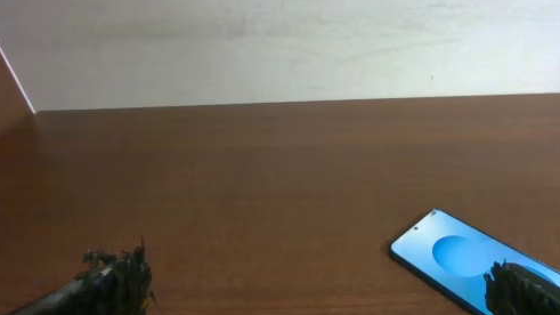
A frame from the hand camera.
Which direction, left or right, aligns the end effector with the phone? right
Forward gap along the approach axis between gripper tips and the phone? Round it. ~18cm
